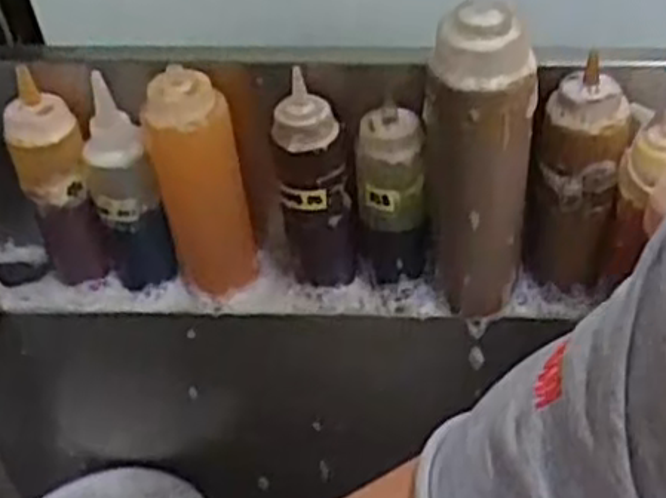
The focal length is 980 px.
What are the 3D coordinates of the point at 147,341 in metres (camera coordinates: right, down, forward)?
(-0.141, 0.071, 0.771)

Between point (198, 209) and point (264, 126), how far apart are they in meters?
0.07

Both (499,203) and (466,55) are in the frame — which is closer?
(466,55)

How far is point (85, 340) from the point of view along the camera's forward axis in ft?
2.54

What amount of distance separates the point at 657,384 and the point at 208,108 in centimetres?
45.6

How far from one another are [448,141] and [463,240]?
0.287 feet

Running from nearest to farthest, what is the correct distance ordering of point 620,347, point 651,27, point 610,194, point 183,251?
point 620,347 < point 610,194 < point 183,251 < point 651,27

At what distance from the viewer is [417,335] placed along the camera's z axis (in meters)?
0.74

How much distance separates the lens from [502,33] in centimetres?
57.5

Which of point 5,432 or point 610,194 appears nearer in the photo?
point 610,194

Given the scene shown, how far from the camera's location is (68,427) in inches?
33.03

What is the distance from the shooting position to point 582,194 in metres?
0.64

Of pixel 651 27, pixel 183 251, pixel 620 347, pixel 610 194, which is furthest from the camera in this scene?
pixel 651 27

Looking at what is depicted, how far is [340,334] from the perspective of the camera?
748 mm

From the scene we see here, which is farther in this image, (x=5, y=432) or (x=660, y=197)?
(x=5, y=432)

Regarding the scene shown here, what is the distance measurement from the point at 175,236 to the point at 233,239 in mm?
41

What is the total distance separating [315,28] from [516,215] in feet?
0.67

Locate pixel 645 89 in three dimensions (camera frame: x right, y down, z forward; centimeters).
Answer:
(21.6, -11.0, 66.6)

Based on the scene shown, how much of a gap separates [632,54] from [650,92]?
0.04 meters

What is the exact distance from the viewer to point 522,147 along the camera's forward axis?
2.024 ft

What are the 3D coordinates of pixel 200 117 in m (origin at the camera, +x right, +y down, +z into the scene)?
(-0.083, -0.083, 0.643)

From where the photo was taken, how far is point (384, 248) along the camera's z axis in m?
0.70

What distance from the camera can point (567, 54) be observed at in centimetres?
65.4
